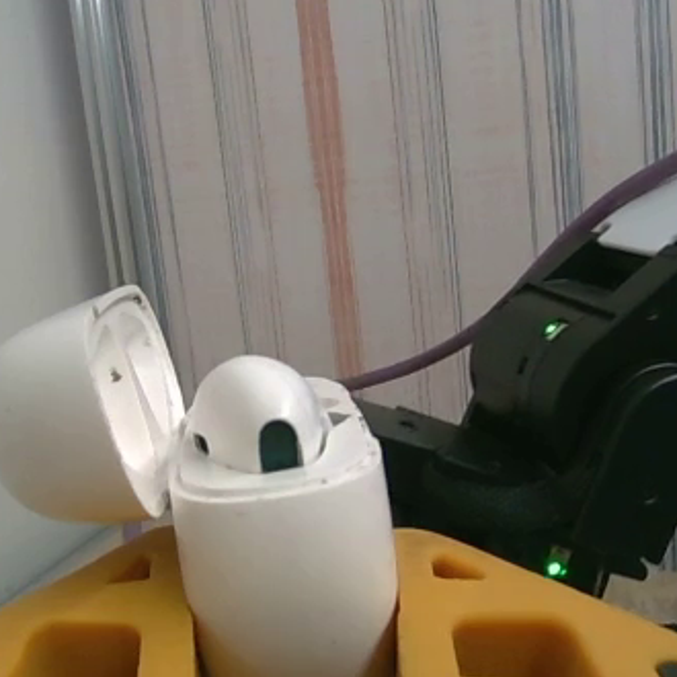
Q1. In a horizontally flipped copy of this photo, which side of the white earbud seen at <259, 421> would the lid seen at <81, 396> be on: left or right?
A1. right

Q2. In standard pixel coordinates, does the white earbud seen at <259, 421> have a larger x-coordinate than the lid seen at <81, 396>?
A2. yes

